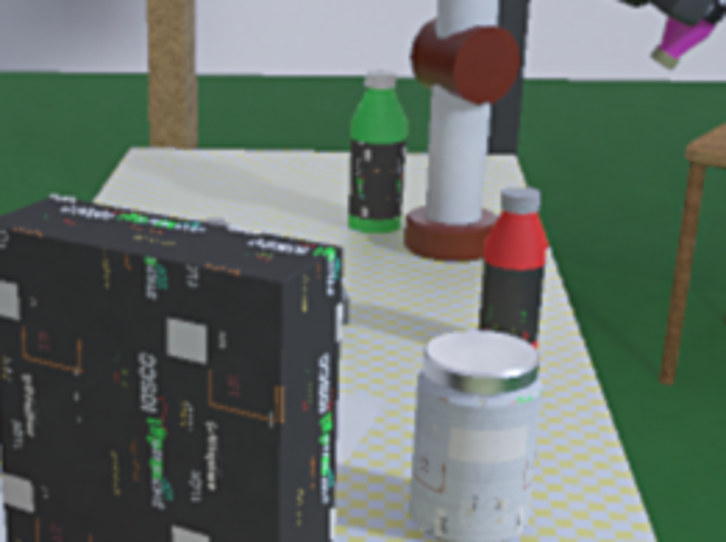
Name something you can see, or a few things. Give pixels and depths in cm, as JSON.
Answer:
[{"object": "box", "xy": [168, 434], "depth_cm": 64.0}, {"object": "bottle", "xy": [376, 159], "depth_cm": 139.9}]

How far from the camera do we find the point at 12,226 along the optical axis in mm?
652

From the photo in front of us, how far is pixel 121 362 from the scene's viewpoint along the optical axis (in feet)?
2.099

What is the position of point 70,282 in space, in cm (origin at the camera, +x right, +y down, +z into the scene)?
(-14.3, 0.5, 63.9)

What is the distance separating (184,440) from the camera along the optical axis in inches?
25.03

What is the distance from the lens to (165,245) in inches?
24.75

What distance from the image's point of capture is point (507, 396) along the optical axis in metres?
0.790

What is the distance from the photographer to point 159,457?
2.120ft

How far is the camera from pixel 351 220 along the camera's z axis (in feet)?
4.707

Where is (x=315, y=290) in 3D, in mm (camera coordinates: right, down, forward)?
(-22, 9, 617)

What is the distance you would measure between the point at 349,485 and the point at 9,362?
0.295 meters

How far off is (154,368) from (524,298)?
50.7 cm

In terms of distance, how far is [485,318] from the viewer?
3.608 ft
